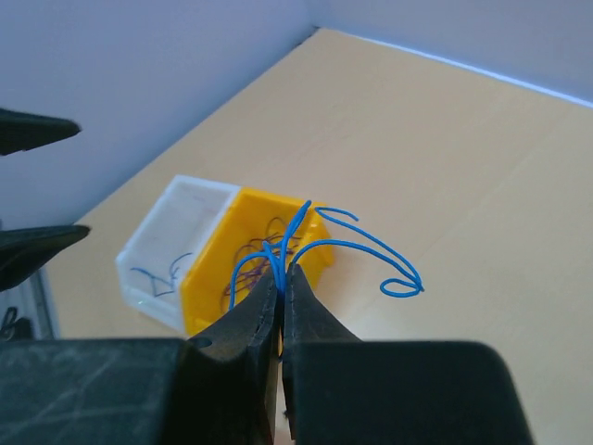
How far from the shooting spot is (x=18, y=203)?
0.652 metres

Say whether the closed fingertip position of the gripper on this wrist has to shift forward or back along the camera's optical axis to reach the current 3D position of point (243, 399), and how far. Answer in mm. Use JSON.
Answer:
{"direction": "back", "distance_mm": 96}

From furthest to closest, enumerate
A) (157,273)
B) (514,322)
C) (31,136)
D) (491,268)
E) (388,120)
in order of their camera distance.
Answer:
(388,120) > (157,273) > (491,268) > (514,322) > (31,136)

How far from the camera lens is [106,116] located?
2.146ft

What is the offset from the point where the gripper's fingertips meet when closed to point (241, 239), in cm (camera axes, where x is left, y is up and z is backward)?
(6.4, 0.2, -29.9)

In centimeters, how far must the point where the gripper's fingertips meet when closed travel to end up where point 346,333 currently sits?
7.0

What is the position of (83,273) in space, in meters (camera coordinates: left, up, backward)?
(0.342, -0.078, -0.578)

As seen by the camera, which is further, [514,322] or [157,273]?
[157,273]

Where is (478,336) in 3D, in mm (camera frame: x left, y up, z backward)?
(-169, -104, -339)

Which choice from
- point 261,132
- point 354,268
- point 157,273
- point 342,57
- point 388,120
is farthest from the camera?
point 342,57

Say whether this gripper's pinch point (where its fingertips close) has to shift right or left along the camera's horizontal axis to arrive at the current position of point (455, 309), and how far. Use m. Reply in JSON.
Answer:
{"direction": "right", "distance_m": 0.160}

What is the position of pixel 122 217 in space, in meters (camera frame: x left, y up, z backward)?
(0.301, 0.013, -0.625)

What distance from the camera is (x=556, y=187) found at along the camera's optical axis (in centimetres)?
39.2

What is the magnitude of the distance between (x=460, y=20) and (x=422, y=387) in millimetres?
594

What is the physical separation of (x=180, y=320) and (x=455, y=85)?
1.613 feet

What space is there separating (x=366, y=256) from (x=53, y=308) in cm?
48.4

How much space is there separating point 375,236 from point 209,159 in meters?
0.337

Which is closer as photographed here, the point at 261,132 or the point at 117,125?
the point at 261,132

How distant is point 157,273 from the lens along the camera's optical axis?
0.490 metres

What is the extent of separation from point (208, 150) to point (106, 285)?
276mm

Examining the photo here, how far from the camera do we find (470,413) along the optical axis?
3.0 cm

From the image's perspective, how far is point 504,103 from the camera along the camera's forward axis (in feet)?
1.571

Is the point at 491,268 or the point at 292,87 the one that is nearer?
the point at 491,268

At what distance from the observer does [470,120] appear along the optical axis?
482 mm

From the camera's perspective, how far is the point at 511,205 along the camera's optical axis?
398 millimetres

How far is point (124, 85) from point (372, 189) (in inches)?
19.00

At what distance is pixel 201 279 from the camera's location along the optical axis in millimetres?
410
